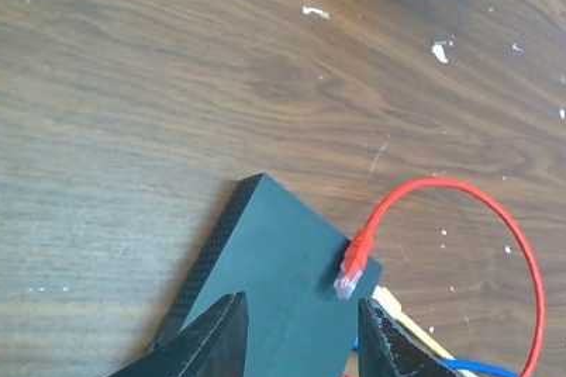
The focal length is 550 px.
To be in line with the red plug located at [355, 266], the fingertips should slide 22 mm right.
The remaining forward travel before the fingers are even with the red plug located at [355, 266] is 104 mm.
